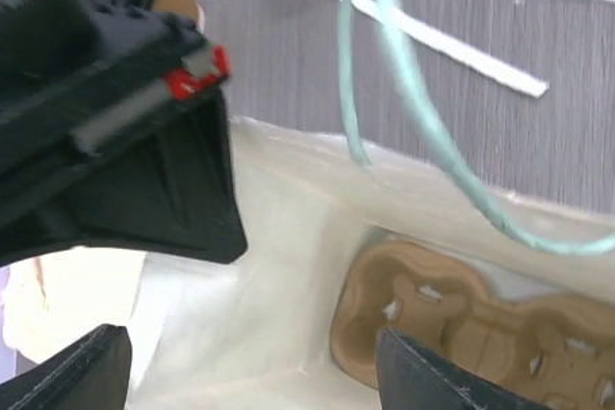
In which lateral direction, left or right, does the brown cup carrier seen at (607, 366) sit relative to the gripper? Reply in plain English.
Hmm, right.
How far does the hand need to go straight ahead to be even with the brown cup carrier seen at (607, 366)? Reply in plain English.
8.0 centimetres forward.
